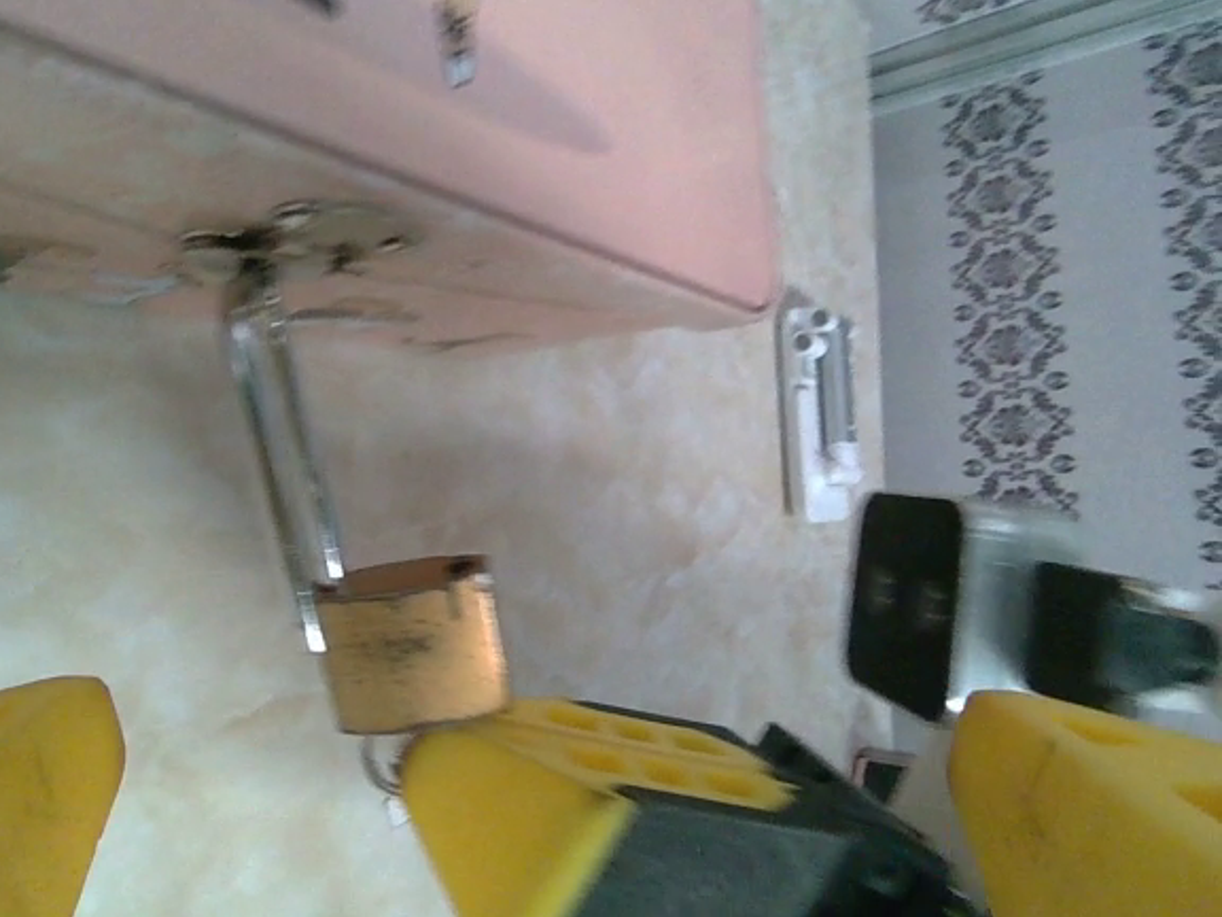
Operator: Planning a pinch grasp: is the brass padlock at (408, 627) narrower than the 1 centimeter finger gap? (yes/no)
Robot: No
